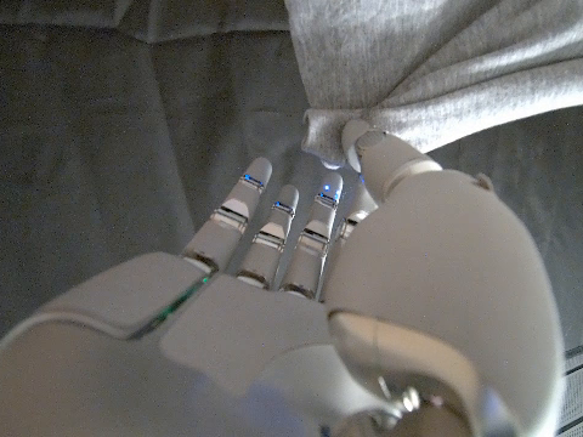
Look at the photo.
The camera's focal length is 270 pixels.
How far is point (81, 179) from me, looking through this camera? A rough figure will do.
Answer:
That's 15 in.
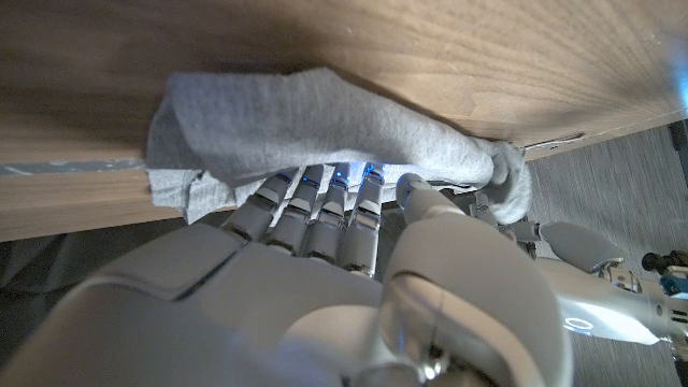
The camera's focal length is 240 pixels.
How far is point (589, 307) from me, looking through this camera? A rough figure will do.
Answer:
That's 8 in.
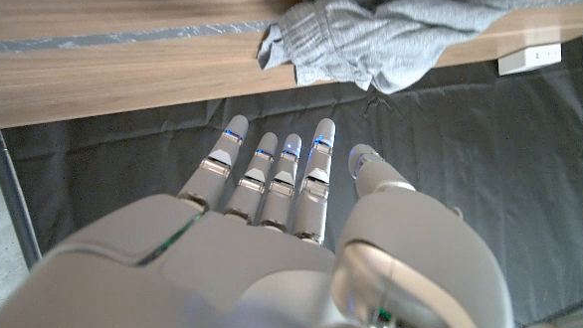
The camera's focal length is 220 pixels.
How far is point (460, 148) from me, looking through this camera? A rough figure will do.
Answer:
That's 25 in.
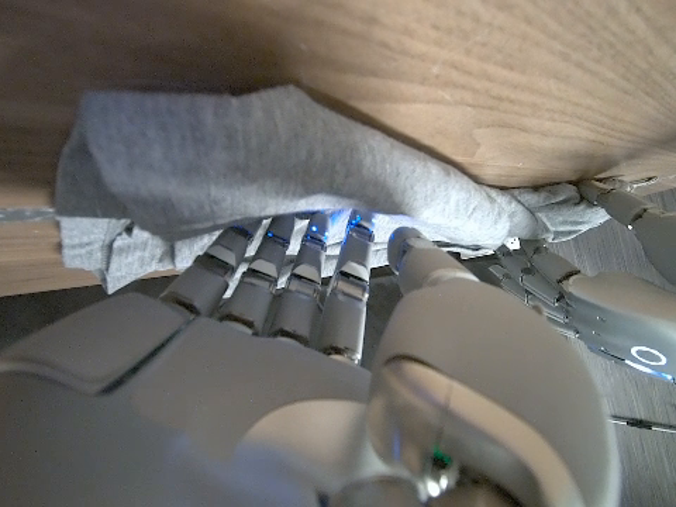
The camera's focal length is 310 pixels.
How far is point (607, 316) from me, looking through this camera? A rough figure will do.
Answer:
That's 10 in.
